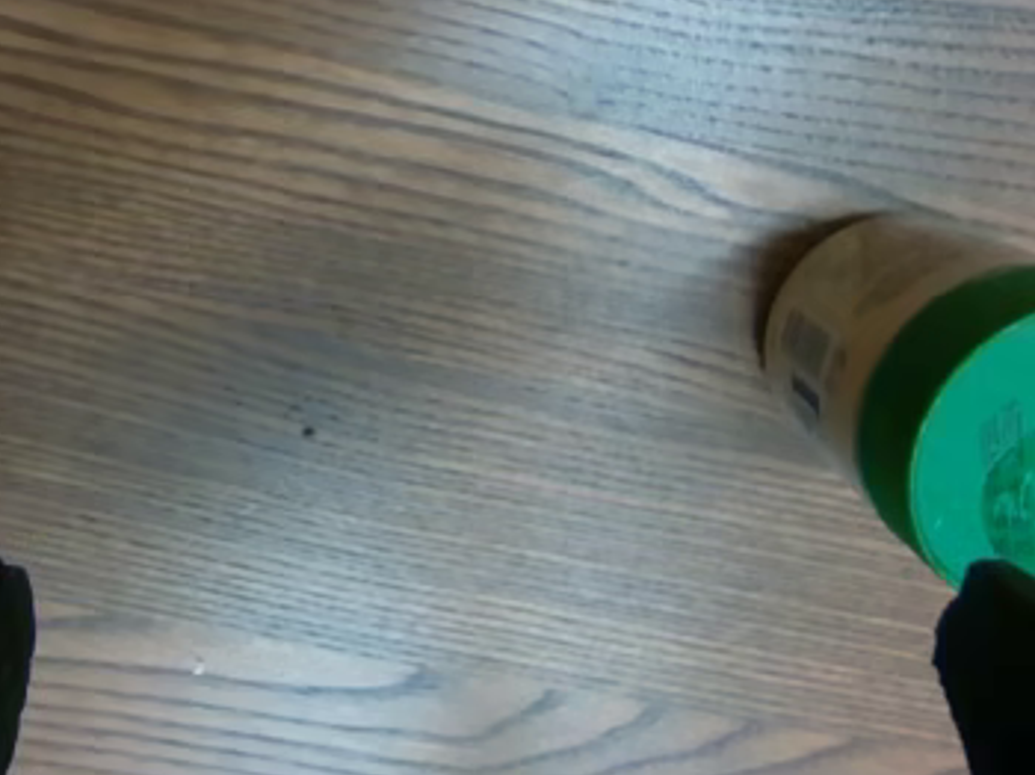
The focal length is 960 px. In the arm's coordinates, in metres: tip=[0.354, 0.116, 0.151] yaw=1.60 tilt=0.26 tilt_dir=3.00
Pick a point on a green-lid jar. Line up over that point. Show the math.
Green-lid jar: at (1021, 403)
Going straight down, the gripper lands at: (446, 270)
Error right in the image ≈ 0.104 m
Error up in the image ≈ -0.007 m
Image right, in the arm's axes = (cos(yaw), sin(yaw)) = (cos(1.60), sin(1.60)) = (-0.029, 1.000)
Image up, in the arm's axes = (-sin(yaw), cos(yaw)) = (-1.000, -0.029)
Move = error right × image right + error up × image up = 0.104 × (-0.029, 1.000) + (-0.007) × (-1.000, -0.029) = (0.004, 0.104) m
New position = tip + move = (0.354, 0.116) + (0.004, 0.104) = (0.358, 0.220) m
Length of the move = √(0.004² + 0.104²) = 0.104 m
Already lined up (within 0.02 m)? 0.104 ≥ 0.02, so no
